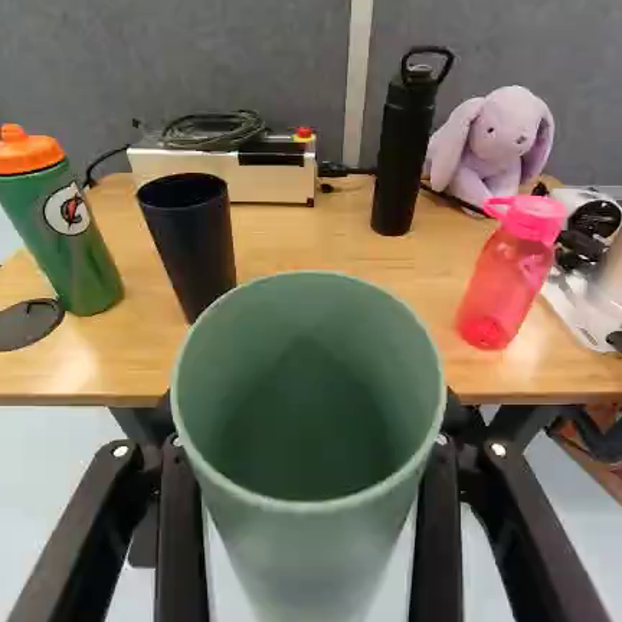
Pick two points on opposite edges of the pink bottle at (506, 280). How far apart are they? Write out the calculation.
Physical span: about 17.4 cm
Endpoints: (490, 349), (528, 196)
Apparent span = sqrt((528 - 490)^2 + (349 - 196)^2) = 158 px
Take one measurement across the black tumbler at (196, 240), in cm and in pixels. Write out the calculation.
Physical span: about 8.0 cm
Endpoints: (159, 256), (230, 227)
Apparent span = sqrt((230 - 159)^2 + (256 - 227)^2) = 77 px
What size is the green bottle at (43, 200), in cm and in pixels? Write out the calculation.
Physical span: about 22.1 cm
Endpoints: (4, 126), (102, 310)
Apparent span = sqrt((102 - 4)^2 + (310 - 126)^2) = 208 px
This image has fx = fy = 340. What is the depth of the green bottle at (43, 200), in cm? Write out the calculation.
Depth = focal length * physical span / apparent span = 340 * 22.1 / 208 = 36.1 cm
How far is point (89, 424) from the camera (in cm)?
103.0
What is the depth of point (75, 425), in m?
1.03
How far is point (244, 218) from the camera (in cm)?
64.9
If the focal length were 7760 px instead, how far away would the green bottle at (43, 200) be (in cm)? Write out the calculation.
Depth = focal length * physical span / apparent span = 7760 * 22.1 / 208 = 824.5 cm
